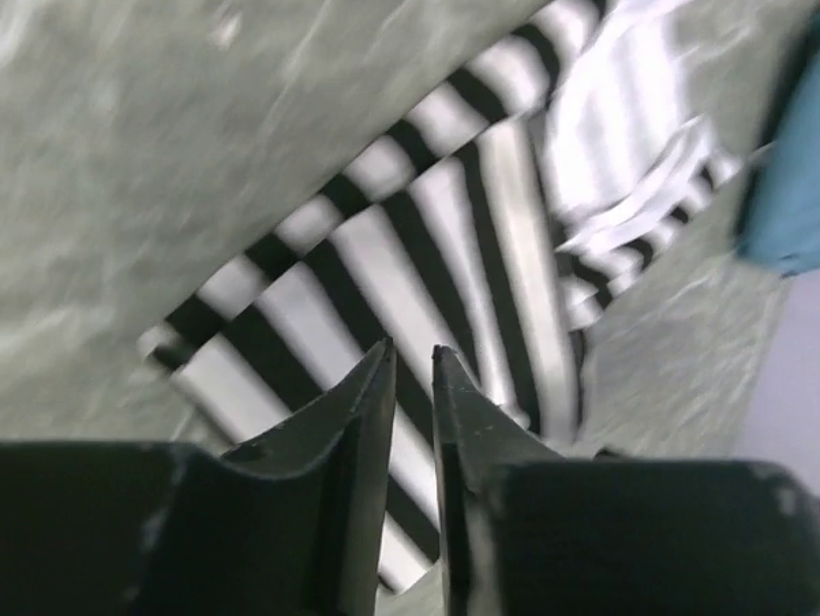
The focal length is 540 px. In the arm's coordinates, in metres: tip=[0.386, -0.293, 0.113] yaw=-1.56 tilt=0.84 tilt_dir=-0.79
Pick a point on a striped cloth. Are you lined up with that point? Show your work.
Striped cloth: at (456, 236)
Where the gripper would land if lowered vertically: (296, 283)
Error right in the picture ≈ 0.078 m
Error up in the picture ≈ 0.008 m
Picture right, in the arm's axes = (cos(yaw), sin(yaw)) = (cos(-1.56), sin(-1.56)) = (0.011, -1.000)
Picture up, in the arm's axes = (-sin(yaw), cos(yaw)) = (1.000, 0.011)
Move = error right × picture right + error up × picture up = 0.078 × (0.011, -1.000) + 0.008 × (1.000, 0.011) = (0.009, -0.078) m
Target = tip + move = (0.386, -0.293) + (0.009, -0.078) = (0.395, -0.371) m
Length of the move = √(0.009² + (-0.078)²) = 0.079 m
Lined up (within 0.02 m)? 0.079 ≥ 0.02, so no
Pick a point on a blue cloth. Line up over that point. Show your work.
Blue cloth: at (811, 212)
Where the gripper would land if lowered vertically: (296, 283)
Error right in the picture ≈ 0.416 m
Error up in the picture ≈ -0.011 m (as if seen from straight overhead; perspective puts the point's pixel above the landing spot)
Picture right, in the arm's axes = (cos(yaw), sin(yaw)) = (cos(-1.56), sin(-1.56)) = (0.011, -1.000)
Picture up, in the arm's axes = (-sin(yaw), cos(yaw)) = (1.000, 0.011)
Move = error right × picture right + error up × picture up = 0.416 × (0.011, -1.000) + (-0.011) × (1.000, 0.011) = (-0.006, -0.416) m
Target = tip + move = (0.386, -0.293) + (-0.006, -0.416) = (0.380, -0.709) m
Length of the move = √((-0.006)² + (-0.416)²) = 0.416 m
Lined up already (within 0.02 m)? 0.416 ≥ 0.02, so no
